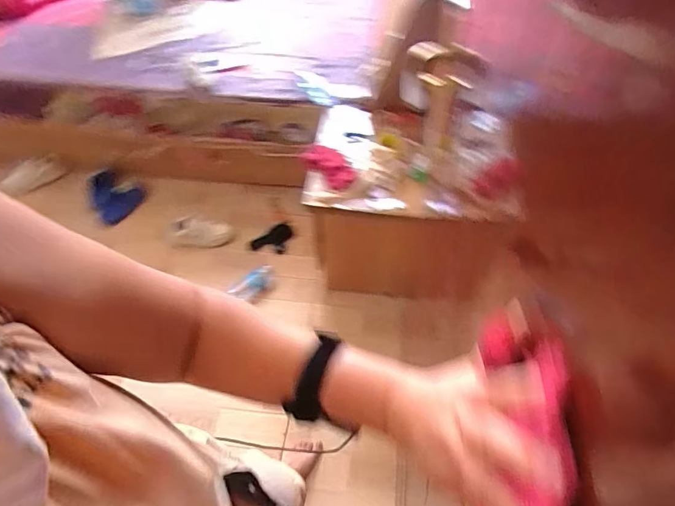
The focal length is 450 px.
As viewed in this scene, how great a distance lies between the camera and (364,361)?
1.149ft

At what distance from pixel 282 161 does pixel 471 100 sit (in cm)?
76.4

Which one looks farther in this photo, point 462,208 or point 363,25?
point 363,25

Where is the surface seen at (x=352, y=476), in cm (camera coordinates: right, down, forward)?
(4.3, 61.3, 123.5)

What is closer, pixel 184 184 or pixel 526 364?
pixel 526 364

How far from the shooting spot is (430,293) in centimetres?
156.1

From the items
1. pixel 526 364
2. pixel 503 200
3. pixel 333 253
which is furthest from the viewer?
pixel 333 253

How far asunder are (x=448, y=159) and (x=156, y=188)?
1.314 meters

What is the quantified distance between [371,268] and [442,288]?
10.12 inches

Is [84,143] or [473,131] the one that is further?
[84,143]

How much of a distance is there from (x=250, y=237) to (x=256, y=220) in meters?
0.115

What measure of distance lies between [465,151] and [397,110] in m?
0.270

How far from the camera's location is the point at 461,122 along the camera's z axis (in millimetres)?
1598

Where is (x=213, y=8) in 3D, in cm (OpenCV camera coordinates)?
(-60.6, -119.9, 224.9)

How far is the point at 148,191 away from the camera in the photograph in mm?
2029

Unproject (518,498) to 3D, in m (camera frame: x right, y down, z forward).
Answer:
(0.085, 0.116, 0.208)

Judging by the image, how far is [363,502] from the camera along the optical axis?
119.5cm

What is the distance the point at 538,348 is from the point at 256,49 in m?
1.942

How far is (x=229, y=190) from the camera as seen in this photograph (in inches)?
78.97

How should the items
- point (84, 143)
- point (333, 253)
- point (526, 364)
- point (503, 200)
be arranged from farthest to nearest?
1. point (84, 143)
2. point (333, 253)
3. point (503, 200)
4. point (526, 364)

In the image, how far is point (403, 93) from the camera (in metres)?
0.672

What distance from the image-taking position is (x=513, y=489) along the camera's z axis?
0.212 metres

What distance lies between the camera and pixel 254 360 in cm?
35.8
